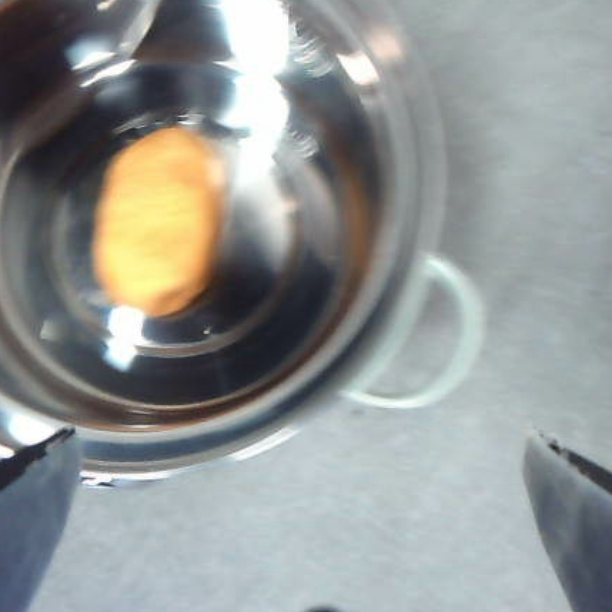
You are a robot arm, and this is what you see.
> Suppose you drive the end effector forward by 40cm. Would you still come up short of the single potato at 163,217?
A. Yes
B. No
B.
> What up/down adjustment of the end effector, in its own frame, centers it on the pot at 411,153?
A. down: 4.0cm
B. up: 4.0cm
B.
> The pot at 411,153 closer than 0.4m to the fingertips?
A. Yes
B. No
A.
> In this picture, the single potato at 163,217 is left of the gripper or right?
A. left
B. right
A.
